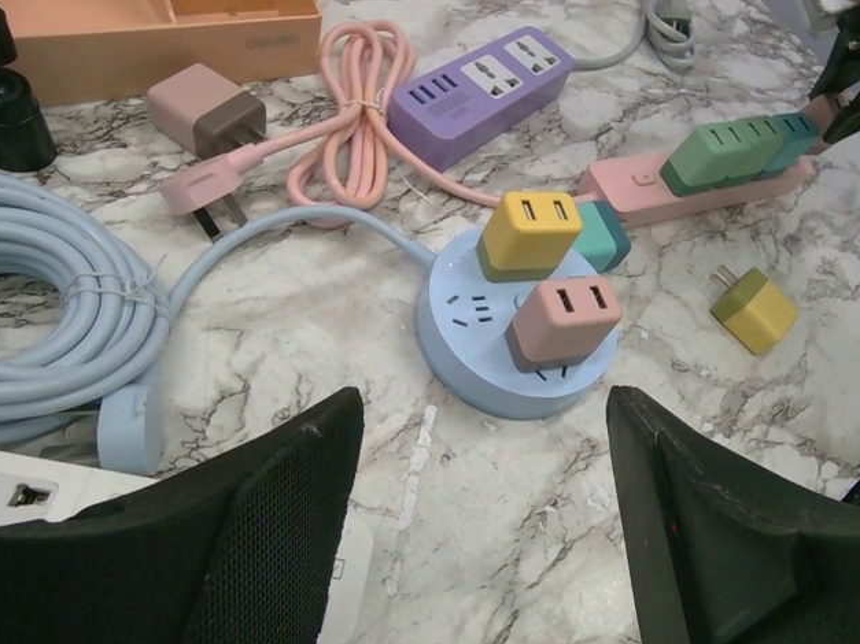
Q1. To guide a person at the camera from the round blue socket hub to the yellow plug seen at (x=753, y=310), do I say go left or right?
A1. right

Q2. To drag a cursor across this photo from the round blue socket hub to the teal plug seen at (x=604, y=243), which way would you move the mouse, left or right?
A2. right

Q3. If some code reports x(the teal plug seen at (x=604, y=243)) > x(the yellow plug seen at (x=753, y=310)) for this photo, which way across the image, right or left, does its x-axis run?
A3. left

